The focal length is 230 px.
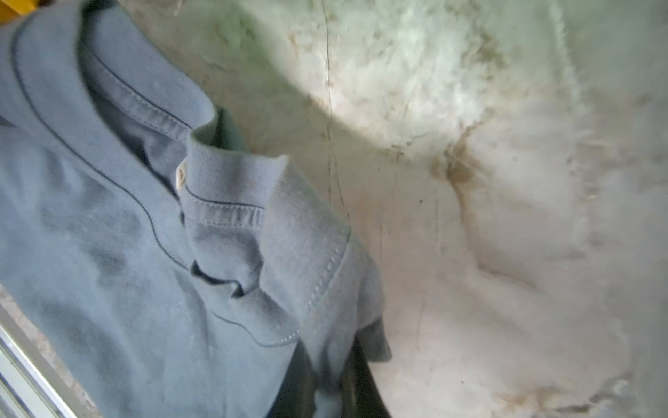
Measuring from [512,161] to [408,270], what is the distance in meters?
0.080

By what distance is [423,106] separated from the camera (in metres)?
0.135

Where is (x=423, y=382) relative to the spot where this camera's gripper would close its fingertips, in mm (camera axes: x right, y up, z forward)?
(57, -48, 47)

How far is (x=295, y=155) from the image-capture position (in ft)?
0.502

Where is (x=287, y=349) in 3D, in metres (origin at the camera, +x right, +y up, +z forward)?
(-0.017, -0.056, 0.098)

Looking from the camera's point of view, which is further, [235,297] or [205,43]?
[205,43]

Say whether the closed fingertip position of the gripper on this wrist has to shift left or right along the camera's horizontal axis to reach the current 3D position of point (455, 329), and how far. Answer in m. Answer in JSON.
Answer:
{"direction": "right", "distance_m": 0.074}

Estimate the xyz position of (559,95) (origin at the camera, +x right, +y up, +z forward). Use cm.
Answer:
(12.0, 5.4, 12.1)

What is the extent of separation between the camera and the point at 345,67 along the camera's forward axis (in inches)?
5.65

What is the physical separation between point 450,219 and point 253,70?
15.3 cm

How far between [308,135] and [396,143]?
0.055 m

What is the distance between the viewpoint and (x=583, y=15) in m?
0.118

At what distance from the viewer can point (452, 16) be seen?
0.130 meters

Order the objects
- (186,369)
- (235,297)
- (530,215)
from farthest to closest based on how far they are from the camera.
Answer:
(186,369), (530,215), (235,297)

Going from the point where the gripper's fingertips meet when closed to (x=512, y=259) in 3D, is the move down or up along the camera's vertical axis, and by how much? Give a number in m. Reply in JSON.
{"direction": "up", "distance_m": 0.024}

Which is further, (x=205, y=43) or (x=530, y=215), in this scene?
(x=205, y=43)

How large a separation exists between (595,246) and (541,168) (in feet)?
0.150

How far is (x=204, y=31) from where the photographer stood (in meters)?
0.162

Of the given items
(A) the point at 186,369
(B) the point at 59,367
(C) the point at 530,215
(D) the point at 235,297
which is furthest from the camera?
(B) the point at 59,367

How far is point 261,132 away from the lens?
15.7 cm

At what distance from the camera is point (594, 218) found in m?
0.121

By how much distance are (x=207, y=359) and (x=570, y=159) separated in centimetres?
23.5

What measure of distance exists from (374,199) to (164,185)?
0.127 m

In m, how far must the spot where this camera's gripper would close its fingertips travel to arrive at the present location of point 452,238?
0.088

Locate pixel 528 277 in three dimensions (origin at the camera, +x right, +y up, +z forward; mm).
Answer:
(109, -35, 128)

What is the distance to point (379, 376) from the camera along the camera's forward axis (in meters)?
0.148

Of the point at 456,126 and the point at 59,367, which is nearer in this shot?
the point at 456,126
